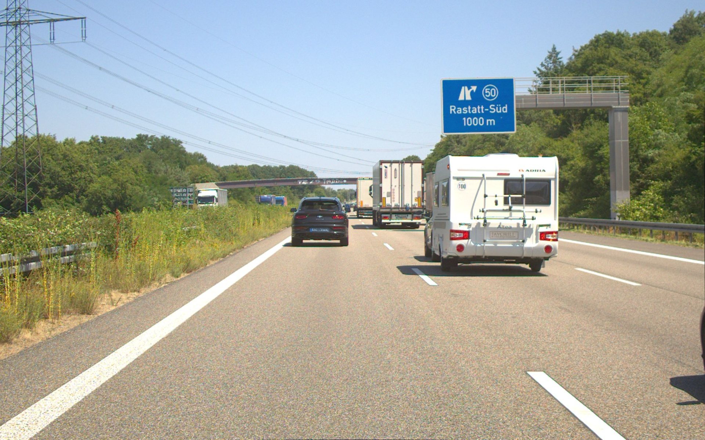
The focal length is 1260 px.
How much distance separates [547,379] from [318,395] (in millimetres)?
2142

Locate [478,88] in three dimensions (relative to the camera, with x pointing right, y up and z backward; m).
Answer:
(6.92, 6.84, -67.90)

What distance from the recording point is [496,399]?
9.77 m

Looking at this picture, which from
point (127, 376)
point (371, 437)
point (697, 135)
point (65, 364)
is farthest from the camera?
point (697, 135)

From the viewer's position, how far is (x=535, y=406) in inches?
366

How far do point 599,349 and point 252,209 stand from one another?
42.3 metres

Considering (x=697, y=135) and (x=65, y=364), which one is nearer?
(x=65, y=364)

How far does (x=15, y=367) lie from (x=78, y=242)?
9.86 meters

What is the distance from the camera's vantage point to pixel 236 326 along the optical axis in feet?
49.7

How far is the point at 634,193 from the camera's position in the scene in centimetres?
6844

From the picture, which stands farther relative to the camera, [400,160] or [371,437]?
[400,160]

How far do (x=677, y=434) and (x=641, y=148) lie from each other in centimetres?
6507

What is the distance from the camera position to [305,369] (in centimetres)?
1135

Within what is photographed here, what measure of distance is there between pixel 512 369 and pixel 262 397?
2.78 m

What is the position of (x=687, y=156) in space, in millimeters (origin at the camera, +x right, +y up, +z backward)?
(18002, 3149, -67162)

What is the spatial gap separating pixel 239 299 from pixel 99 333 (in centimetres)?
527

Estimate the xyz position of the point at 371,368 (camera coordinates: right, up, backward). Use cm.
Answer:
(19, -139, -1145)

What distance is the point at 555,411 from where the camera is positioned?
9.13 m

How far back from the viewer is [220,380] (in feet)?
34.8

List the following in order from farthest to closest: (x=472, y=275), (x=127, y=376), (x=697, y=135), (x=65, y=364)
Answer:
(x=697, y=135), (x=472, y=275), (x=65, y=364), (x=127, y=376)

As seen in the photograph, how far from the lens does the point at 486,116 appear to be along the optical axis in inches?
2673

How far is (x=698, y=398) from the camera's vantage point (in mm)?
9784

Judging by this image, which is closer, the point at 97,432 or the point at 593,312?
the point at 97,432
